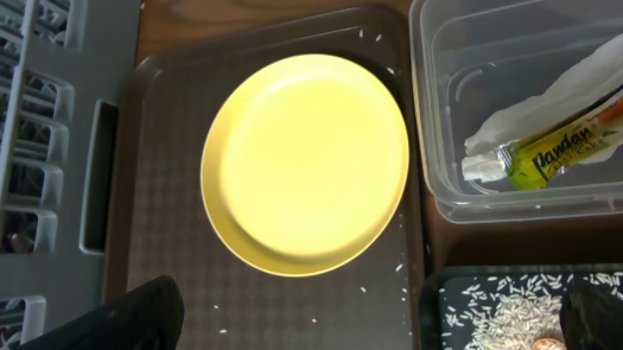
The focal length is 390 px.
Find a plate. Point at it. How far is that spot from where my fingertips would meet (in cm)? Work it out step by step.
Where the fingertips would meet: pixel (365, 311), depth ≈ 9.5 cm
Plate: pixel (305, 156), depth ≈ 33.4 cm
Forward = object depth − fingertip depth = 33.4 − 9.5 = 23.9 cm
Right of the fingertips ≈ -5.3 cm
Down from the fingertips ≈ -4.7 cm
Distance = √(forward² + right² + down²) = √(23.9² + (-5.3)² + (-4.7)²) = 24.9 cm
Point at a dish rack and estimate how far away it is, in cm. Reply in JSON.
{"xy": [65, 11], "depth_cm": 36.3}
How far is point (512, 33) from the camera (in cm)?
28.7
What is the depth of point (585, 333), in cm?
8.5
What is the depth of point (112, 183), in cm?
37.9
